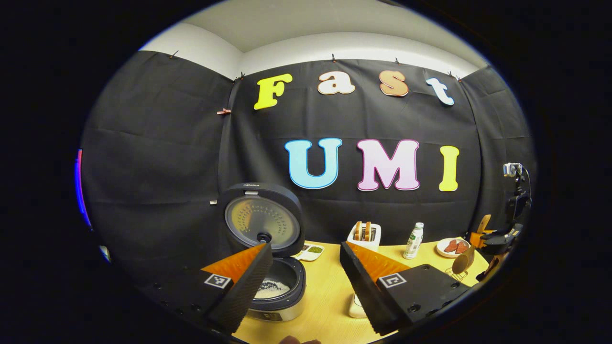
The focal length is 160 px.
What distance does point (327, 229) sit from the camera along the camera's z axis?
84.6 centimetres

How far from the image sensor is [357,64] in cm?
76.4

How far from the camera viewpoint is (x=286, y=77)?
35.81 inches

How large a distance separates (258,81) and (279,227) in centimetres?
121.1

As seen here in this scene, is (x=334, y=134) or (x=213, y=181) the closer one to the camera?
(x=334, y=134)

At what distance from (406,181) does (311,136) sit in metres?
0.61

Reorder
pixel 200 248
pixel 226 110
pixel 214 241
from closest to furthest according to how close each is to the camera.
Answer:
pixel 200 248 → pixel 214 241 → pixel 226 110

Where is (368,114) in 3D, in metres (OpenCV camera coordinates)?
(0.361, -0.395, 0.770)

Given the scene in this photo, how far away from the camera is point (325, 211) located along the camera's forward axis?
33.44 inches

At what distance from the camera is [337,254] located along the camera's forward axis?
0.65 metres

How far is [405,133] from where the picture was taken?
705mm

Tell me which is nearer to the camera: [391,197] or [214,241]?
[391,197]

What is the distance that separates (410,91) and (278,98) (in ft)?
2.97

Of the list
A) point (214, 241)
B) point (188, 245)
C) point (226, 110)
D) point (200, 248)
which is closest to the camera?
point (188, 245)

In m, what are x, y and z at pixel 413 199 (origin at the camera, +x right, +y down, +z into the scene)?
(0.591, 0.155, 0.678)

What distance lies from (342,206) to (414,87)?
1017mm

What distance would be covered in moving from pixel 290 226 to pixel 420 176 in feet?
2.44

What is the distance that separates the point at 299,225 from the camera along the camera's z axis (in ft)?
1.20

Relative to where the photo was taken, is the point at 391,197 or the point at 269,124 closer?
the point at 391,197

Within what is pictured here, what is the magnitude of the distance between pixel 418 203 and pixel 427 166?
236 millimetres

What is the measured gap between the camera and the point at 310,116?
0.87 m

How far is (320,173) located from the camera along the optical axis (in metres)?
0.86

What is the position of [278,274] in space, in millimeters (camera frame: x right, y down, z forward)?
(-84, 351, 375)
